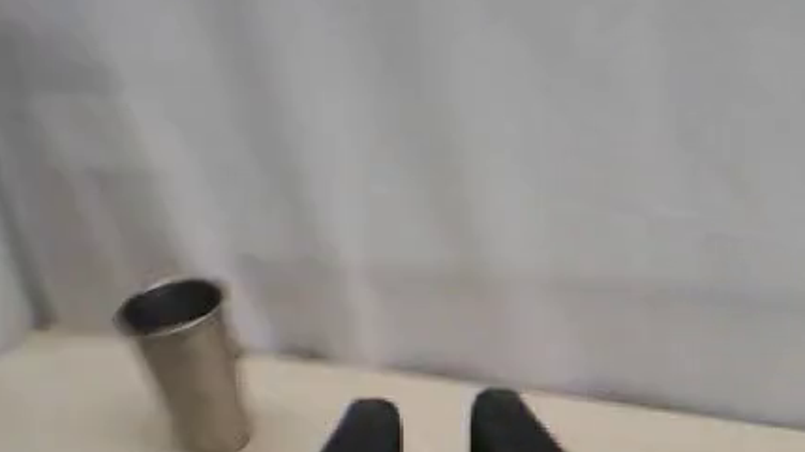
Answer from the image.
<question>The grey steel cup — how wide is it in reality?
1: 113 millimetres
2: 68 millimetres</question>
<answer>2: 68 millimetres</answer>
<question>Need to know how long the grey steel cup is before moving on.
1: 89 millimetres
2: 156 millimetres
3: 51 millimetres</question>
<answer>2: 156 millimetres</answer>
